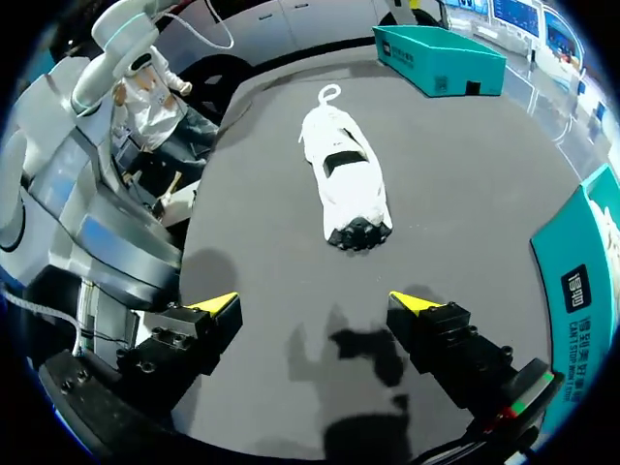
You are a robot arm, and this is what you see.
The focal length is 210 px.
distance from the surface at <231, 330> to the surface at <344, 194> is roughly 6 in
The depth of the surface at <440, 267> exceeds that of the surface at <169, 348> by 7 in.
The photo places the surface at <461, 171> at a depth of 11 in.
